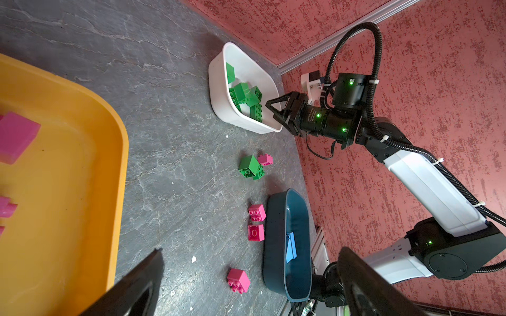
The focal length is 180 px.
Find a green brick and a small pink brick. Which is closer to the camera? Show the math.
Green brick: pixel (248, 167), depth ≈ 41.4 cm
Small pink brick: pixel (264, 159), depth ≈ 49.6 cm
Depths: 41.4 < 49.6
Closer: green brick
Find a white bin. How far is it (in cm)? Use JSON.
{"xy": [250, 74], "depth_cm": 49.2}
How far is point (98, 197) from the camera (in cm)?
18.7
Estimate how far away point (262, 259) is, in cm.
43.9
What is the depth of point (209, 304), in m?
0.298
